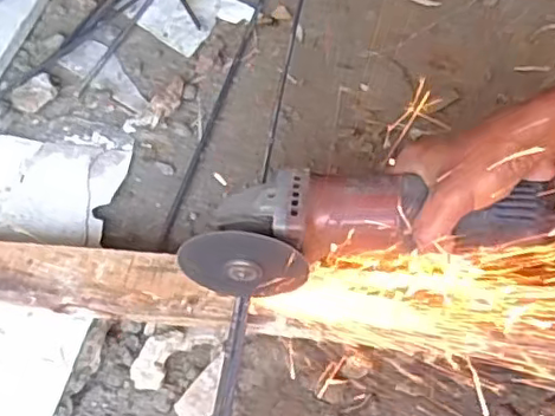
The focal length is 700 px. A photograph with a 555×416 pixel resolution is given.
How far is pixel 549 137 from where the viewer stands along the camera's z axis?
1.566ft

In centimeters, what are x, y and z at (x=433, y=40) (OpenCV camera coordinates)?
(19.6, -21.1, 88.7)

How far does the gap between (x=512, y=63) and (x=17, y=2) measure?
663mm

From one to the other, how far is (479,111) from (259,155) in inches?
10.30

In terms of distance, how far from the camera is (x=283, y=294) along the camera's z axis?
577mm

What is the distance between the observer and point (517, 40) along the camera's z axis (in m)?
0.882

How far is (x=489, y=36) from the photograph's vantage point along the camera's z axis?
2.919 ft

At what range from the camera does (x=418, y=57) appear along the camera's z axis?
2.861ft

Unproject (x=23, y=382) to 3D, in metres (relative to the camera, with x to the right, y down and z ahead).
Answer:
(-0.226, 0.155, 0.614)

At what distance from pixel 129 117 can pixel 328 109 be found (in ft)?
0.786

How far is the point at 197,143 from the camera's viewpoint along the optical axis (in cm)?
81.1

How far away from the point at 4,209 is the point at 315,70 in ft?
1.333

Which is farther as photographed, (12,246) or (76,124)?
(76,124)

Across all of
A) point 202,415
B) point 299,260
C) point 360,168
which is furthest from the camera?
point 360,168

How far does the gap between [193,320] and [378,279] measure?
163 mm

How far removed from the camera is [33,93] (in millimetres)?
852

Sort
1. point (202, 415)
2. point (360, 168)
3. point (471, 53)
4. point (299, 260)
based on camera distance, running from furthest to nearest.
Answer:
1. point (471, 53)
2. point (360, 168)
3. point (202, 415)
4. point (299, 260)

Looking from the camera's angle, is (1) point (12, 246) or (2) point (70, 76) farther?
(2) point (70, 76)

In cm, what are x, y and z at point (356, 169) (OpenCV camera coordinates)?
(8.8, -4.3, 77.8)

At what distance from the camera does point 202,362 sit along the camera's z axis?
643mm

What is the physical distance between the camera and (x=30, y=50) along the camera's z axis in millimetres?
928

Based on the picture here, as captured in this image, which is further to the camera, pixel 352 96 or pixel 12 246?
pixel 352 96

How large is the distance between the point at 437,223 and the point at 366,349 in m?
0.141
